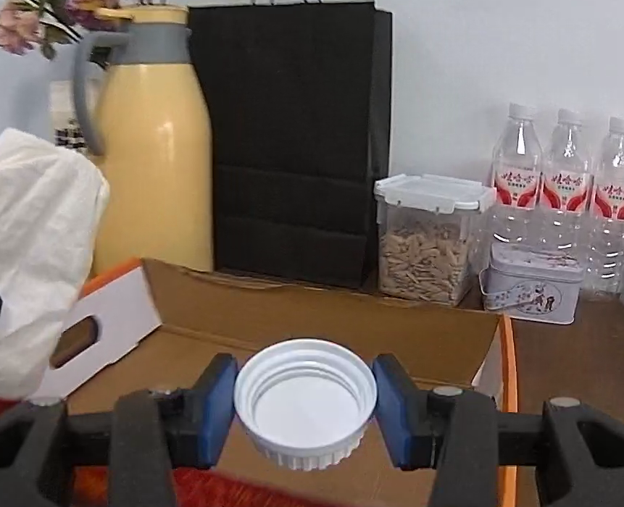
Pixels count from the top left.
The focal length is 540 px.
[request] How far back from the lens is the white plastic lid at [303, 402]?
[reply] about 5.1 inches
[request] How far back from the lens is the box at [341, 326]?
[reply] about 17.2 inches
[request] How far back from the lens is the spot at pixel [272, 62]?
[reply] about 23.5 inches
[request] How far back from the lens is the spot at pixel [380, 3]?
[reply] about 24.9 inches
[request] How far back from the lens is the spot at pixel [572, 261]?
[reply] about 21.4 inches
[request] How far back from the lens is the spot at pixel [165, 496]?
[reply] about 2.5 inches
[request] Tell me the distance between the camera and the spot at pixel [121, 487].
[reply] about 2.5 inches
